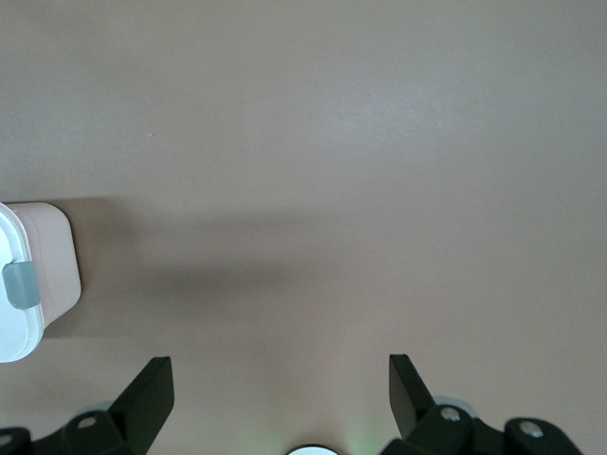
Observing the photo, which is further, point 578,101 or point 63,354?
point 63,354

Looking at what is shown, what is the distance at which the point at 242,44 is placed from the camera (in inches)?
22.51

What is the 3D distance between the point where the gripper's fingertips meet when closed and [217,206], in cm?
49.1

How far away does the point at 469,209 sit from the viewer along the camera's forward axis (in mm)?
605

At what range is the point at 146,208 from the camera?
631mm

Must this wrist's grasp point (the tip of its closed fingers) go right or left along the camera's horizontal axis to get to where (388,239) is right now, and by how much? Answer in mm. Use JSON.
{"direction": "right", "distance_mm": 151}

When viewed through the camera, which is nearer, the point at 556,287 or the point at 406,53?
the point at 406,53

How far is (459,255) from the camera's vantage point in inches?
24.45

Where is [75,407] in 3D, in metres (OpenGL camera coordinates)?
(-0.455, -0.352, -0.718)

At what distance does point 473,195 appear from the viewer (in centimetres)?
60.0

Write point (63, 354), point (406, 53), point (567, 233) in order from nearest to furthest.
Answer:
point (406, 53) → point (567, 233) → point (63, 354)

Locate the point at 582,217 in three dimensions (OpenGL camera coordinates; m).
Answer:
(0.456, 0.019, -0.598)

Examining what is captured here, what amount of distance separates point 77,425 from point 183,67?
58.8 centimetres

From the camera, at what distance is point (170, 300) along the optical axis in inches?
26.07

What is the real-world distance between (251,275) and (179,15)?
1.425 ft

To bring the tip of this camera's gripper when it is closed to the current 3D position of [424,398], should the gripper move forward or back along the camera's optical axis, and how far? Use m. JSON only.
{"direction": "back", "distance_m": 0.050}

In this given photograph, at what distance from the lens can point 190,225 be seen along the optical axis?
0.633 m

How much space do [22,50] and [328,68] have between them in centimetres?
49.6

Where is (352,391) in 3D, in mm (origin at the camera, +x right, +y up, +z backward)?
(87, -302, -681)

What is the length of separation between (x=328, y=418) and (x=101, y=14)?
2.620ft

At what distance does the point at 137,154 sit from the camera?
61.4 cm

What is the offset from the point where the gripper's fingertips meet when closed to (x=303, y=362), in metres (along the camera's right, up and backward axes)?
(0.006, -0.186, -0.510)

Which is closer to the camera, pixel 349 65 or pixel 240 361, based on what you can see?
pixel 349 65

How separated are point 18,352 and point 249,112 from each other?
1.610 feet

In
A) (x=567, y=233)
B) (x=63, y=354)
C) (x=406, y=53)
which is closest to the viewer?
(x=406, y=53)

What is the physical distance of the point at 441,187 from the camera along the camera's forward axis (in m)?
0.600

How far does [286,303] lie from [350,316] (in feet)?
0.377
